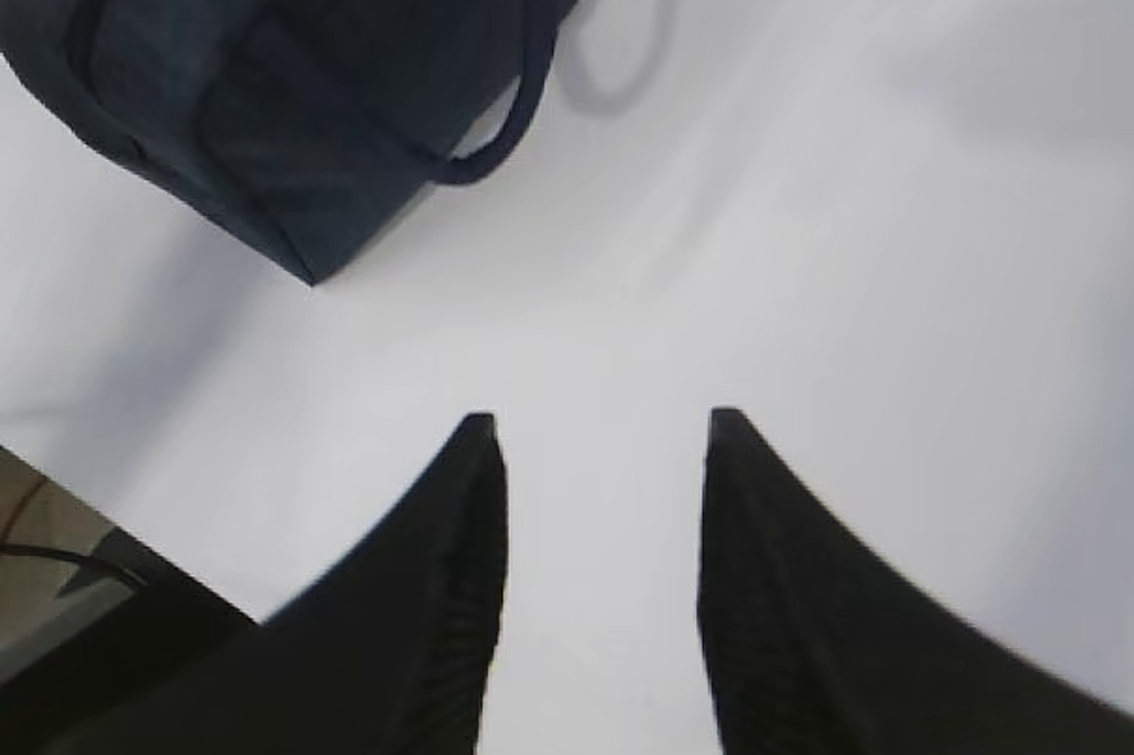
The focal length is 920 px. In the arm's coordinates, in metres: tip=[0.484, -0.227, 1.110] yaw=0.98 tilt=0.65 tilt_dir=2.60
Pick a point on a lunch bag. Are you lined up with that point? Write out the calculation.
Lunch bag: at (284, 34)
Spot straight below the gripper: (608, 486)
Offset right in the image ~ -0.114 m
Offset up in the image ~ 0.159 m
Image right, in the arm's axes = (cos(yaw), sin(yaw)) = (cos(0.98), sin(0.98)) = (0.557, 0.830)
Image up, in the arm's axes = (-sin(yaw), cos(yaw)) = (-0.830, 0.557)
Move = offset right * image right + offset up * image up = -0.114 * (0.557, 0.830) + 0.159 * (-0.830, 0.557) = (-0.195, -0.006) m
Goal = tip + move = (0.484, -0.227) + (-0.195, -0.006) = (0.289, -0.233) m
Length of the move = sqrt((-0.195)**2 + (-0.006)**2) = 0.195 m
Lined up (within 0.02 m)? 0.195 >= 0.02, so no
